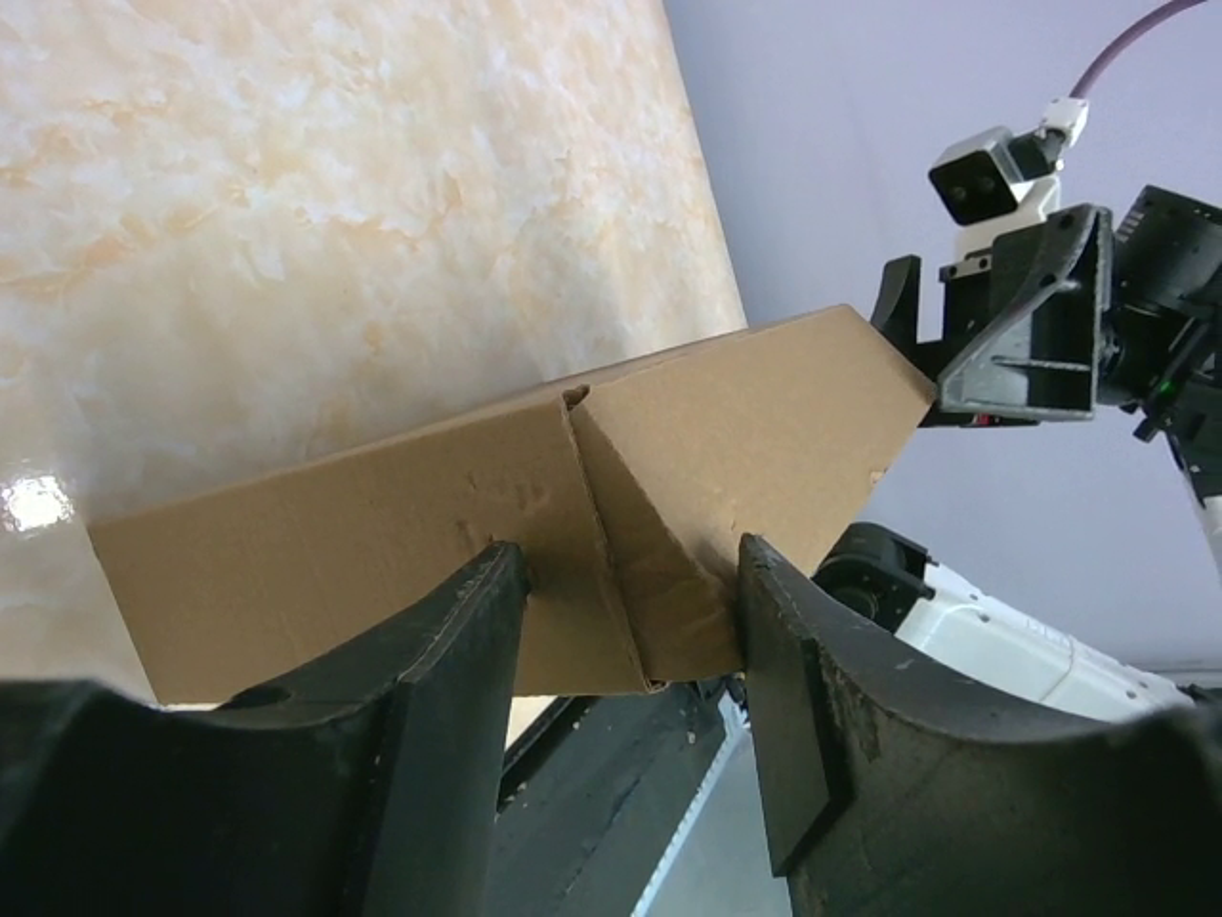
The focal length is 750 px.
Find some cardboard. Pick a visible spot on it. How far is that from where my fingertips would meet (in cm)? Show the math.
Where the fingertips would meet: pixel (625, 556), depth ≈ 14.9 cm
Cardboard: pixel (631, 472), depth ≈ 13.6 cm
Ahead = object depth − fingertip depth = 13.6 − 14.9 = -1.3 cm
Right of the fingertips ≈ 0.1 cm
Down from the fingertips ≈ -1.7 cm
Distance = √(ahead² + right² + down²) = √((-1.3)² + 0.1² + (-1.7)²) = 2.1 cm
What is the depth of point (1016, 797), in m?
0.05
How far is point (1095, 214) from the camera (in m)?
0.34
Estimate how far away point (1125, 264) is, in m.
0.40
